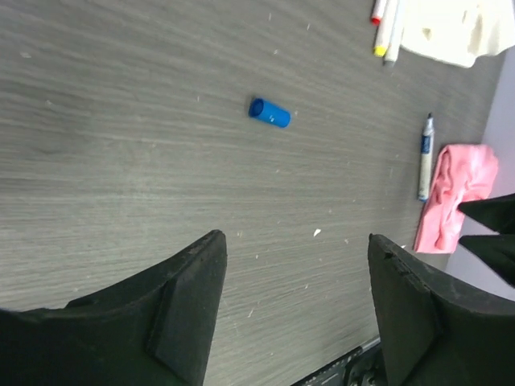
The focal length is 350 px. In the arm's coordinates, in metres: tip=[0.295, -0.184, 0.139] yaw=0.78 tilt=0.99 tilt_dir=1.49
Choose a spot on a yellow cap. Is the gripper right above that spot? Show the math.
Yellow cap: at (381, 50)
Spot straight below the gripper: (156, 187)
Error right in the image ≈ 0.248 m
Error up in the image ≈ 0.100 m
Image right, in the arm's axes = (cos(yaw), sin(yaw)) = (cos(0.78), sin(0.78)) = (0.711, 0.703)
Image up, in the arm's axes = (-sin(yaw), cos(yaw)) = (-0.703, 0.711)
Move = error right × image right + error up × image up = 0.248 × (0.711, 0.703) + 0.100 × (-0.703, 0.711) = (0.106, 0.245) m
Goal = tip + move = (0.295, -0.184) + (0.106, 0.245) = (0.401, 0.061) m
Distance to move = √(0.106² + 0.245²) = 0.267 m
Lined up (within 0.02 m)? 0.267 ≥ 0.02, so no
